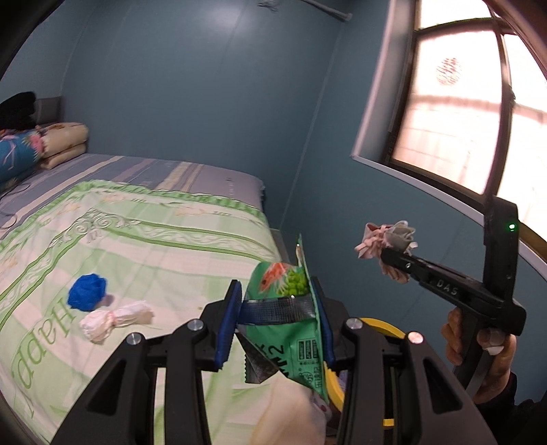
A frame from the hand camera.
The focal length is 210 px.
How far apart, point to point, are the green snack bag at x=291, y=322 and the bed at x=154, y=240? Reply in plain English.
From the green snack bag at x=291, y=322 to the bed at x=154, y=240 it is 57.0 centimeters.
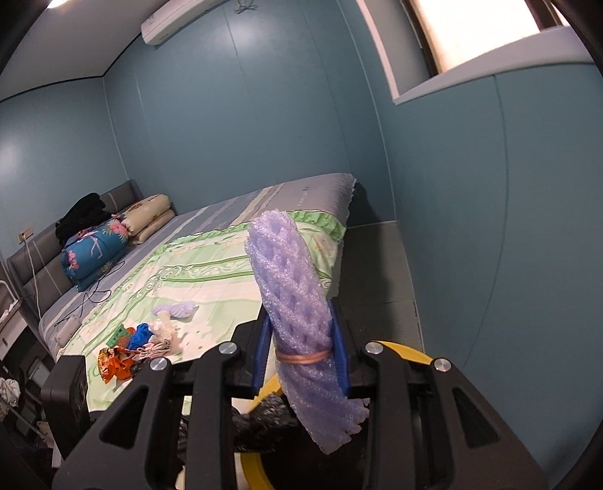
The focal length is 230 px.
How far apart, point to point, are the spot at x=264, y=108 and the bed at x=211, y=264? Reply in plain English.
From the spot at x=264, y=108 to the bed at x=211, y=264 it is 134.0 centimeters.
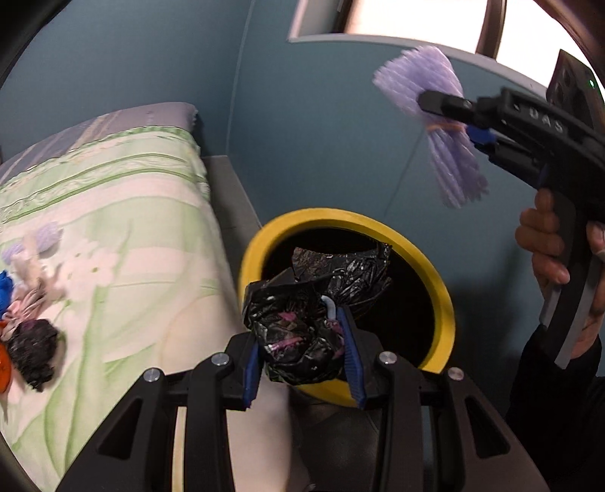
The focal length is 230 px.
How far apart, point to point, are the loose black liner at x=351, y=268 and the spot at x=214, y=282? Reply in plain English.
From the loose black liner at x=351, y=268 to the spot at x=214, y=282 it is 19.7 centimeters.
